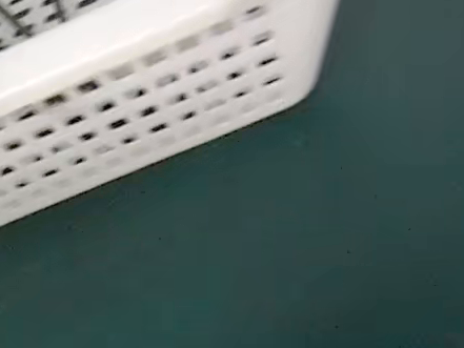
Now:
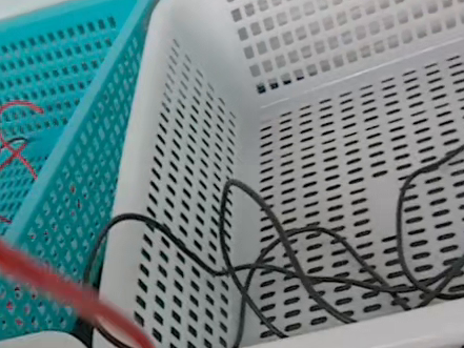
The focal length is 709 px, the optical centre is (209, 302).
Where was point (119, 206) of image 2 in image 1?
out of view
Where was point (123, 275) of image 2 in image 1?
out of view
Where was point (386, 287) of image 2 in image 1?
hidden
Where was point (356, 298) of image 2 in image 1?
hidden
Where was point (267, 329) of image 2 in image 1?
out of view
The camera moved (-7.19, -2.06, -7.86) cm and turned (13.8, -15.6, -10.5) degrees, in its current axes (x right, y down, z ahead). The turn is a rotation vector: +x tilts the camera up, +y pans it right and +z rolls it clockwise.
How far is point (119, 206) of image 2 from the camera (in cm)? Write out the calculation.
Same point in image 1: out of view, so can't triangulate
Estimated depth ≈ 38.2 cm
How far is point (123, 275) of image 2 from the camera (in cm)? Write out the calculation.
Same point in image 1: out of view, so can't triangulate
Estimated depth ≈ 35.3 cm
